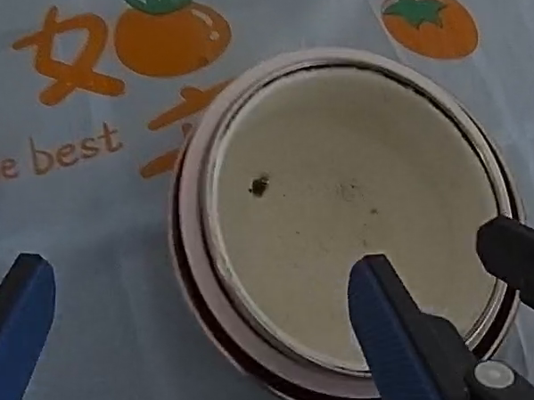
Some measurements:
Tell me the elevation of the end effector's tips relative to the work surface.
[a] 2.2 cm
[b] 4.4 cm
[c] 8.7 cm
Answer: [c]
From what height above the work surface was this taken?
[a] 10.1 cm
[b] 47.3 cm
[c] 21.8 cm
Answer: [c]
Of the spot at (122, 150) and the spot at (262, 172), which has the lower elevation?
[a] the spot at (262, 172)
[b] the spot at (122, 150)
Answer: [b]
